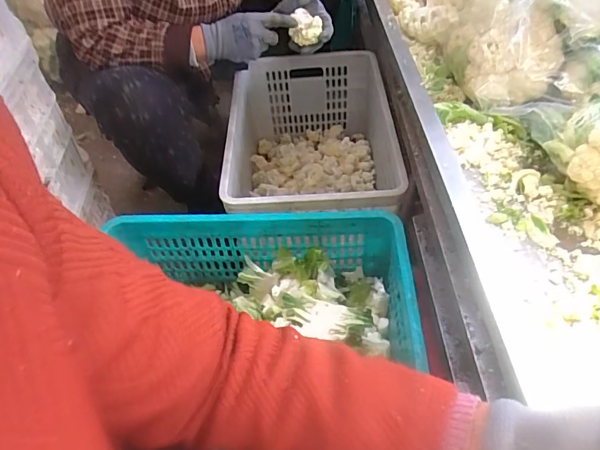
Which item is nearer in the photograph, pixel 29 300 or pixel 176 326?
pixel 29 300

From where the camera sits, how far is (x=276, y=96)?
1.175 m

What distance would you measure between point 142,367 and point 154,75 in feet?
2.061

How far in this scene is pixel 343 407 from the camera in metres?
0.270

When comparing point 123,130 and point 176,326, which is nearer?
point 176,326

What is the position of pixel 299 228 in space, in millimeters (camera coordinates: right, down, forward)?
(-1, 6, 772)

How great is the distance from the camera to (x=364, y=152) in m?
1.102

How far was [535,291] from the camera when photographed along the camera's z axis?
514mm

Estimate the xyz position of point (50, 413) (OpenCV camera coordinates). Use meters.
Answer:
(-0.087, 0.066, 0.154)

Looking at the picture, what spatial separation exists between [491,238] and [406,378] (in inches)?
13.44

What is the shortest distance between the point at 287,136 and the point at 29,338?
1.153 m

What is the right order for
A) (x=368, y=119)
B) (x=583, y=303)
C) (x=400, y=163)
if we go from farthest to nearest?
(x=368, y=119) → (x=400, y=163) → (x=583, y=303)

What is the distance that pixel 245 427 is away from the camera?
11.72 inches

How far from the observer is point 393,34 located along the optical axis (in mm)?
815

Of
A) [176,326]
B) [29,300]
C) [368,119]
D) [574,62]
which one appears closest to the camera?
[29,300]

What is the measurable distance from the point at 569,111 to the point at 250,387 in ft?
1.831

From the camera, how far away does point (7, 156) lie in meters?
0.144

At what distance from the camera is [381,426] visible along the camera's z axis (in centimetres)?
26.1

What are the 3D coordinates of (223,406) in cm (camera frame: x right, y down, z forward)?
(-5.1, 12.2, 29.8)

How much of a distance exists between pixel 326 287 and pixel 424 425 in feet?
1.768

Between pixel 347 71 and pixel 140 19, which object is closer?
pixel 140 19

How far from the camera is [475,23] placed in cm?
70.9

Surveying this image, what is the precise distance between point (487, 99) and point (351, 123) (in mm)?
564
